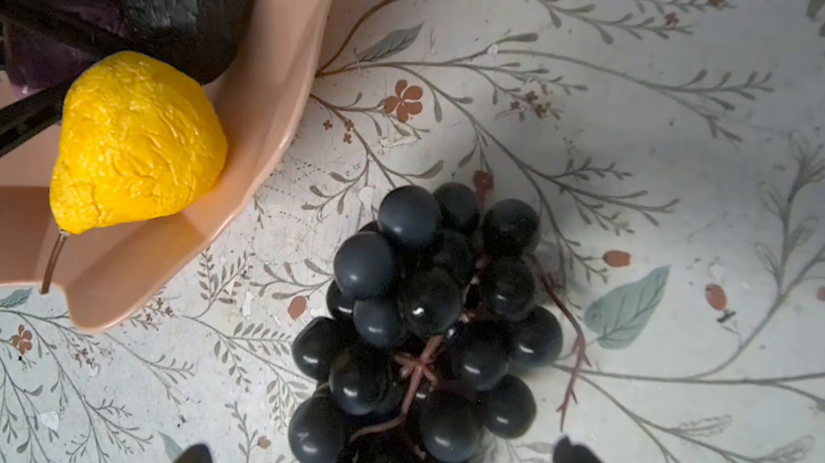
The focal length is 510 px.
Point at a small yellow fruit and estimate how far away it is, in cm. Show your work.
Pixel: (145, 146)
Endpoints: (60, 151), (217, 118)
Size in the image = √((217 − 60)² + (151 − 118)²) = 160 px
Physical size ≈ 5.1 cm
Distance = focal length × physical size / size in the image = 510 × 5.1 / 160 = 16.3 cm
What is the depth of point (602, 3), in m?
0.177
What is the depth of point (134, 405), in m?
0.253
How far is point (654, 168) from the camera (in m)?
0.171
